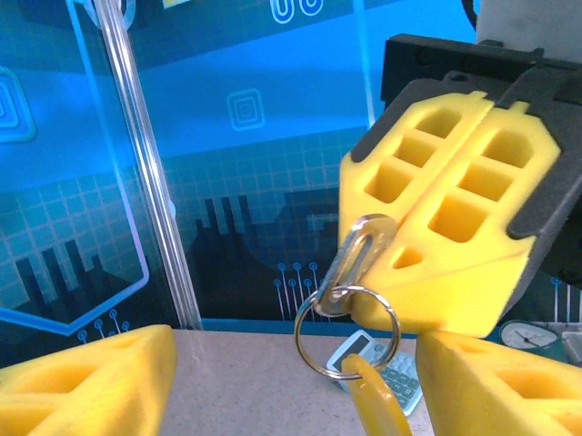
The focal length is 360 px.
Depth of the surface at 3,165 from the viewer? 0.539 meters
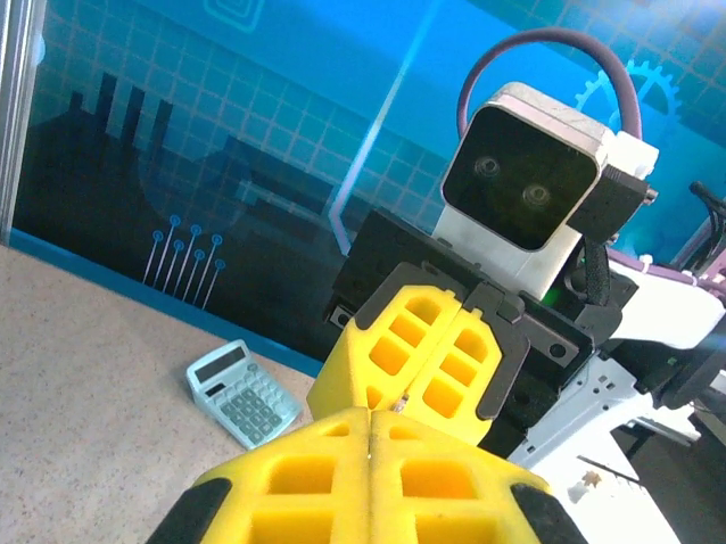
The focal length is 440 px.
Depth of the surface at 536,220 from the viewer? 0.144 meters
